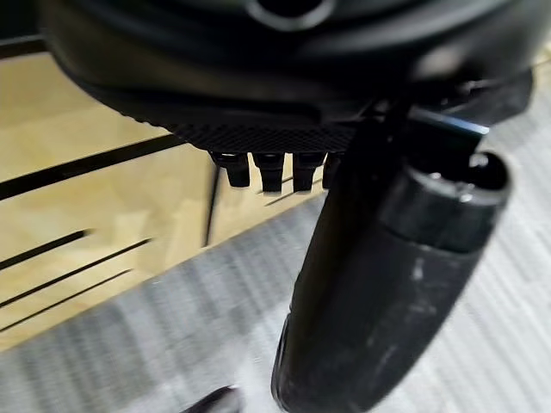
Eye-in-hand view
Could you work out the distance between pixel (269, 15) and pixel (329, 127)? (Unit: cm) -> The distance is about 3 cm.
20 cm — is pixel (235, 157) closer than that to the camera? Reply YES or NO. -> YES
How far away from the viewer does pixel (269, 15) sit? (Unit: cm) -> That's 4 cm.
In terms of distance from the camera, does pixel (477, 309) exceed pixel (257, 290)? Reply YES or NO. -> YES
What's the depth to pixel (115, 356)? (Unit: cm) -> Its depth is about 51 cm.
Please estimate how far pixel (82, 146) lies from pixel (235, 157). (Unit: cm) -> 7 cm or so.
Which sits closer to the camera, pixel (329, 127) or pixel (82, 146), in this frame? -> Pixel (329, 127), it seems.
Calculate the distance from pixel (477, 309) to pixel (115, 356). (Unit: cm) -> Around 99 cm, point to point.
